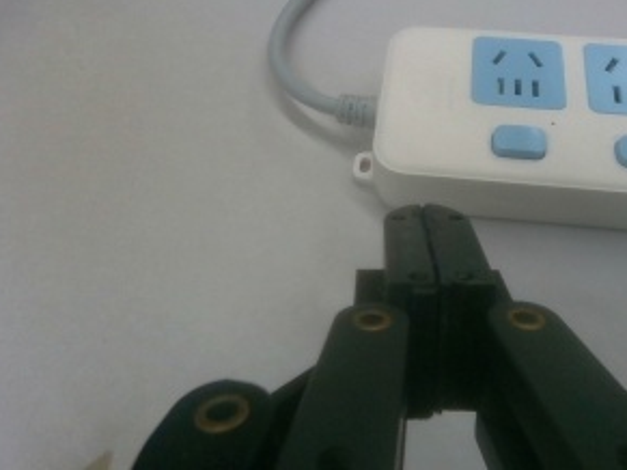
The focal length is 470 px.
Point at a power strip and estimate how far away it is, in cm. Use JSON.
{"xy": [615, 123], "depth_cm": 16.3}
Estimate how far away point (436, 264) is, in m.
0.087
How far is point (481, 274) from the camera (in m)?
0.083
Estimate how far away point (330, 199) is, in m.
0.188
